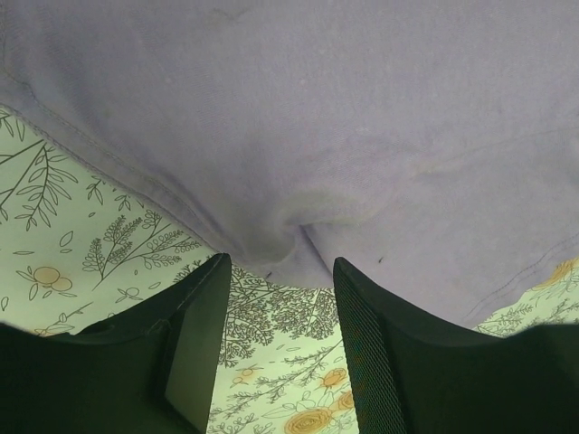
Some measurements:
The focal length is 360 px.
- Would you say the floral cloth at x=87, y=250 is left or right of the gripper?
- left
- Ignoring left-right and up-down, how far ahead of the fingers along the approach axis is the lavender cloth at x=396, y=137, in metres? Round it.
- 0.05 m
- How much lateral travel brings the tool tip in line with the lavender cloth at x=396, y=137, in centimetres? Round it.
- 5 cm to the right
